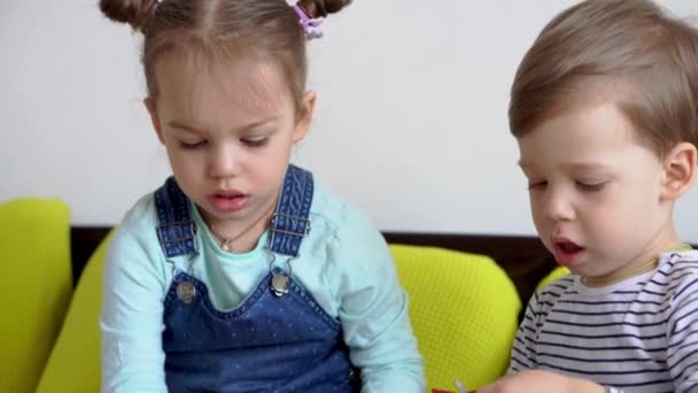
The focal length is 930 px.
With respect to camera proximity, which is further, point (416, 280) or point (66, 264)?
point (66, 264)

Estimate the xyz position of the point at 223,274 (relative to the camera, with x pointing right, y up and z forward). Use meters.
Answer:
(-0.16, -0.10, 1.15)

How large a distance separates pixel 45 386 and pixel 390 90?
770 millimetres

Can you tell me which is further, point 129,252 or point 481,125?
point 481,125

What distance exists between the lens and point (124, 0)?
3.62 ft

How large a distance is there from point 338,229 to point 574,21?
40 cm

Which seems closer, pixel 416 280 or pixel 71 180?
pixel 416 280

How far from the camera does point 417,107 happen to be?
1.60 meters

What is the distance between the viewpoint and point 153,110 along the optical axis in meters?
1.11

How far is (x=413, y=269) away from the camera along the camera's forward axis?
148cm

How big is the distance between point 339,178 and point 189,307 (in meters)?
0.57

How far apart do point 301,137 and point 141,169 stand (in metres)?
0.76

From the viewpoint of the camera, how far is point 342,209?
3.98 feet

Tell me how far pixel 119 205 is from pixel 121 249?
68 cm

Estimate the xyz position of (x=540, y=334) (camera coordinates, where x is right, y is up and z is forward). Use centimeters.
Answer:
(22, -16, 106)

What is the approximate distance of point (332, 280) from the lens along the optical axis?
1.17 m

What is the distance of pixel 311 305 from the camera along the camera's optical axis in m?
1.17

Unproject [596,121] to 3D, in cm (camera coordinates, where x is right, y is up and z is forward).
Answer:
(24, 7, 90)

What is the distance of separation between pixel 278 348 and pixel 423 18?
668 mm

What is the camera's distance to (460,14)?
154 centimetres

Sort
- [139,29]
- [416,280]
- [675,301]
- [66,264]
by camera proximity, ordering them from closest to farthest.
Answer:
[675,301] < [139,29] < [416,280] < [66,264]

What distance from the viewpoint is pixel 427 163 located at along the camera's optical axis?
161cm

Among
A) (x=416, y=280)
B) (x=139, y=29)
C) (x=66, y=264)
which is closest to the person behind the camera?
(x=139, y=29)
